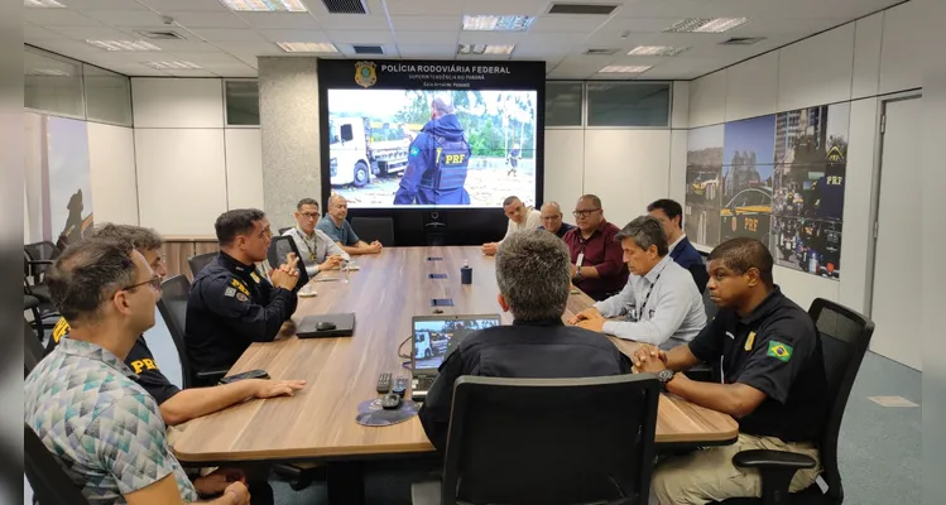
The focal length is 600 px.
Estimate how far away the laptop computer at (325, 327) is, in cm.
274.0
